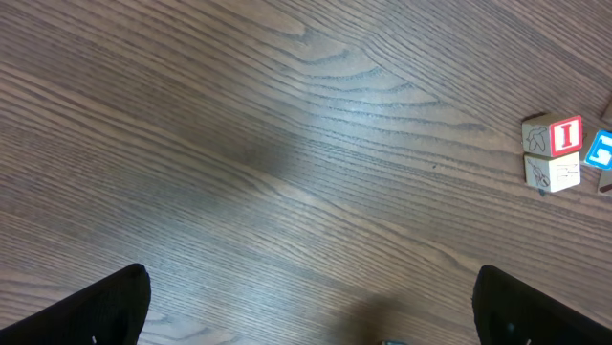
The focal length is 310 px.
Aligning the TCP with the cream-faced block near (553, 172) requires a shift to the right.
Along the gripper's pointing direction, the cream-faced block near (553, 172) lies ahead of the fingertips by 17.6 cm.
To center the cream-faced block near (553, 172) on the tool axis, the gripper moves 21.9 cm right and 4.8 cm down.
